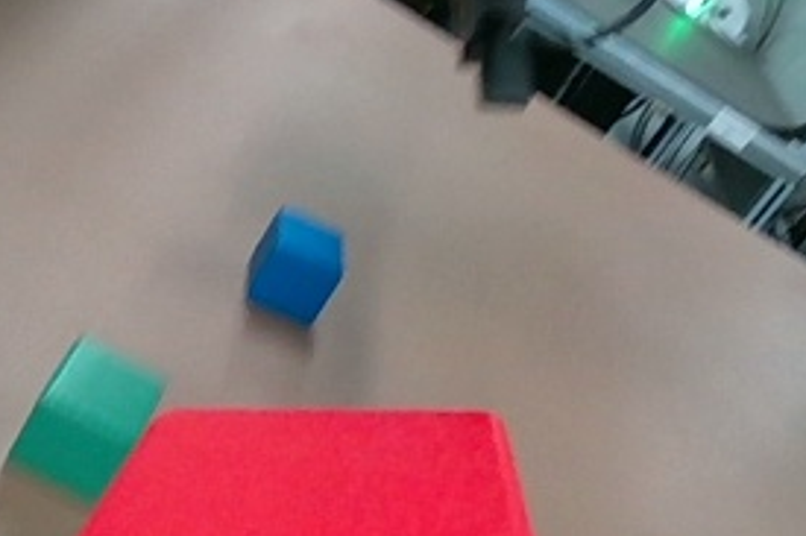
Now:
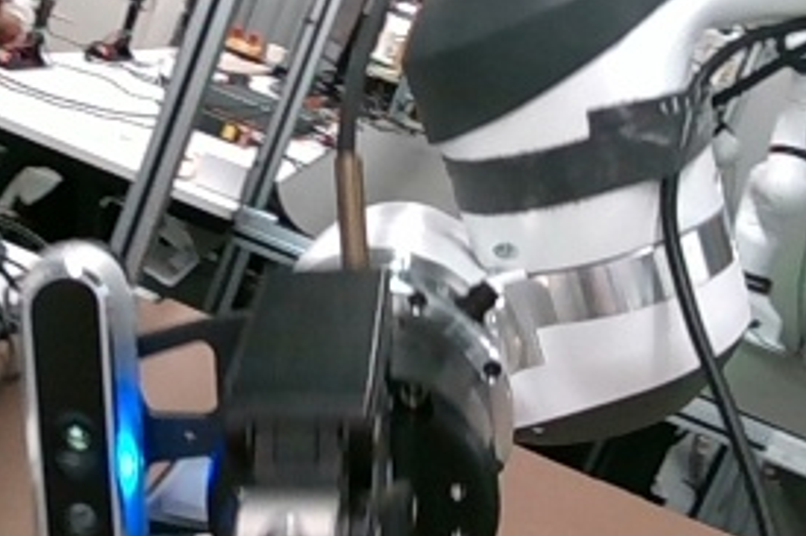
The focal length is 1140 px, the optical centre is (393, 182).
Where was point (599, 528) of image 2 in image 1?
[556, 147]
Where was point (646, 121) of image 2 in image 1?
moved
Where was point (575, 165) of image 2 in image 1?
moved
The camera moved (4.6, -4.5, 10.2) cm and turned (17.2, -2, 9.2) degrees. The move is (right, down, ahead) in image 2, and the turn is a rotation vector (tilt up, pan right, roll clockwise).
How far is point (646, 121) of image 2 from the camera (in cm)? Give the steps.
Same point in image 1: it moved, so can't triangulate
Depth ~ 44.5 cm
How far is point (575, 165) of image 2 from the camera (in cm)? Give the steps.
Same point in image 1: it moved, so can't triangulate
Depth ~ 44.8 cm
